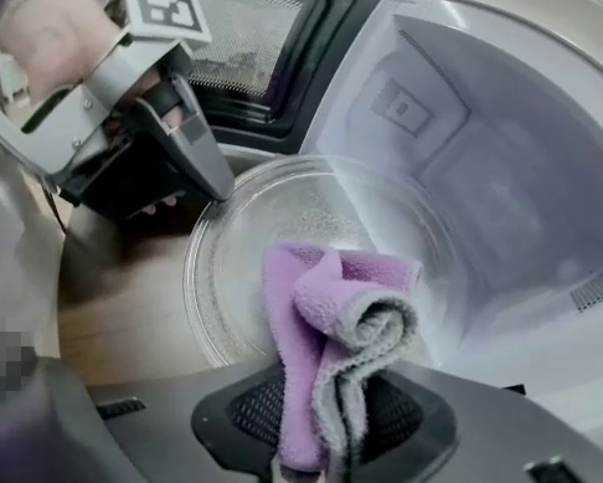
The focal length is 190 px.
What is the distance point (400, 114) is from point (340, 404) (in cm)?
36.5

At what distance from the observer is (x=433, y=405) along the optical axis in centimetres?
4.0

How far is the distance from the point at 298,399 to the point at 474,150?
0.438 m

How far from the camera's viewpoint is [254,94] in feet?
0.643

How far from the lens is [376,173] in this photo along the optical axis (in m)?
0.268

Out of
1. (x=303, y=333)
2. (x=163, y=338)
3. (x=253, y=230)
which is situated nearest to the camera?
(x=303, y=333)

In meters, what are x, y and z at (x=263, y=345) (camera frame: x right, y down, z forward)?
(-0.030, 0.076, 0.126)

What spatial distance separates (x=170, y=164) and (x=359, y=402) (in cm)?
19.8

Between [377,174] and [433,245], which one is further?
[377,174]

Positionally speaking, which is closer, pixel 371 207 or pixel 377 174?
pixel 371 207

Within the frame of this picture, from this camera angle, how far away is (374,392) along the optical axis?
6.8 centimetres

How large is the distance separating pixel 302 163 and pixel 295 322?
17.5 centimetres

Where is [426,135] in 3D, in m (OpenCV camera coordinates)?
(0.226, -0.207, 0.287)

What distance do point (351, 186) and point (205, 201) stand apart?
159 millimetres

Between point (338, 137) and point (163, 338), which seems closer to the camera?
point (163, 338)

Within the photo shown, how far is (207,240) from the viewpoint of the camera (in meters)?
0.160

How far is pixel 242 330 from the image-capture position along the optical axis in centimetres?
12.9

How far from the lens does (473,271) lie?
22.4 centimetres

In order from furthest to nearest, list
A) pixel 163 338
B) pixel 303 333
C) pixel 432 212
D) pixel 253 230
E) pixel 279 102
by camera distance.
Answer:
pixel 432 212, pixel 279 102, pixel 253 230, pixel 163 338, pixel 303 333

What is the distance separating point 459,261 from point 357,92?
273 millimetres

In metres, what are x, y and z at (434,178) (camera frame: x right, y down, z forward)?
(0.271, -0.140, 0.325)

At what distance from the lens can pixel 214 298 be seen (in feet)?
0.452

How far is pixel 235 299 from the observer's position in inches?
5.57
